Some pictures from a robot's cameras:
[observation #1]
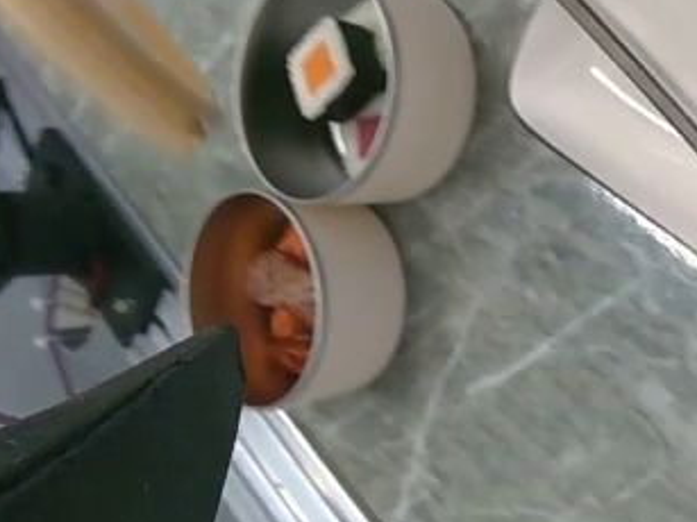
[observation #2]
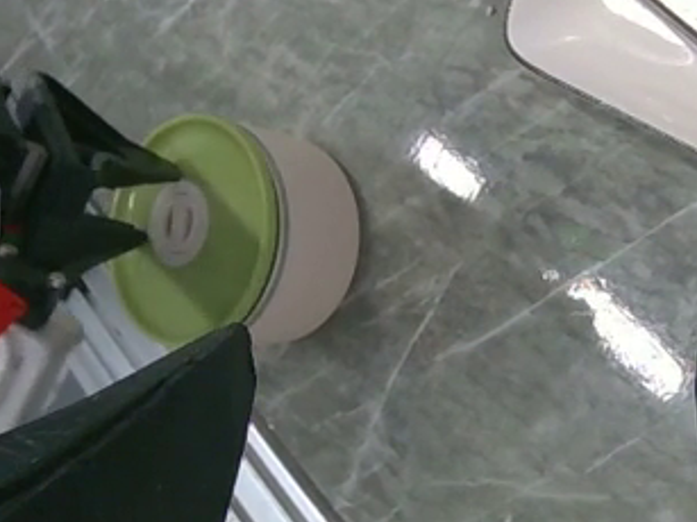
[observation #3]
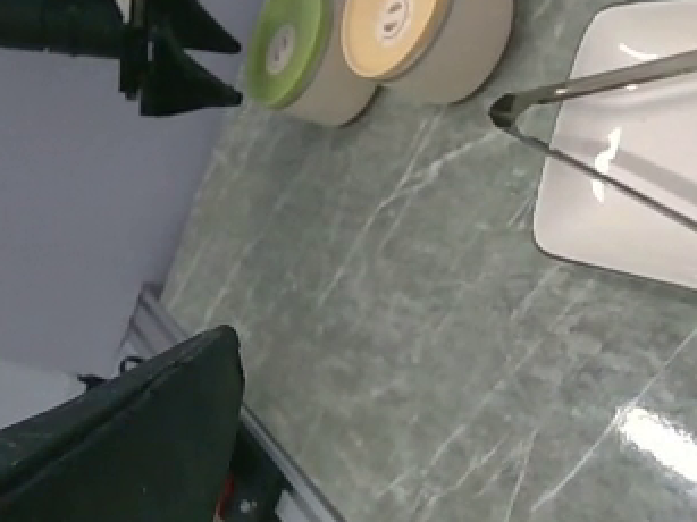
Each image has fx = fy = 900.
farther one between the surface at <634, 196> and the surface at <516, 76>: the surface at <516, 76>
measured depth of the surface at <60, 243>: 100.6 cm
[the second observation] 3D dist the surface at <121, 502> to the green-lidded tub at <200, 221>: 35.4 cm
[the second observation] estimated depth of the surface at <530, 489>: 40.8 cm
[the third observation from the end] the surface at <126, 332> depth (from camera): 67.4 cm
